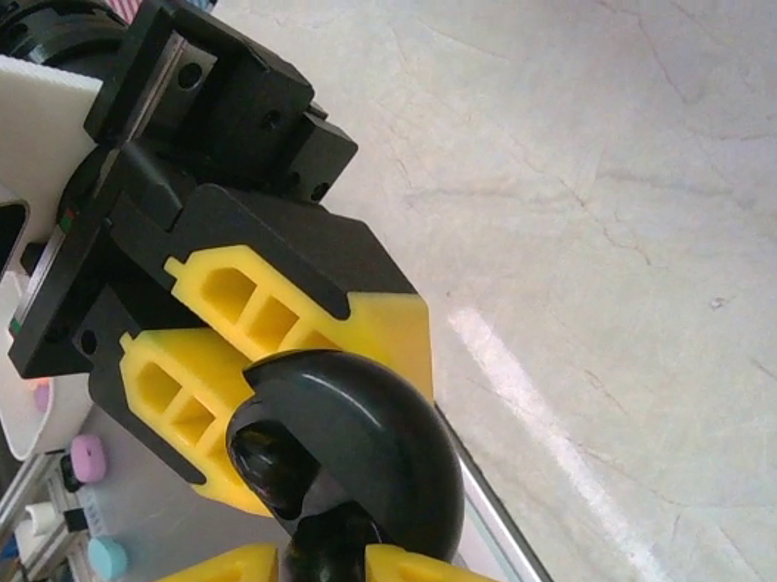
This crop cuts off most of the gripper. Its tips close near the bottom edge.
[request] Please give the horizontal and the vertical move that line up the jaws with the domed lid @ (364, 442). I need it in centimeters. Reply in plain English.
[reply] Move the gripper 0.6 centimeters to the right and 2.3 centimeters up.
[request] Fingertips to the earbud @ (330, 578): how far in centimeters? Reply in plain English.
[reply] The gap is 0.2 centimeters.
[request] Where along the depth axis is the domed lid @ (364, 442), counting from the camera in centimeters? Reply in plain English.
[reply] The domed lid @ (364, 442) sits about 8.6 centimeters away.
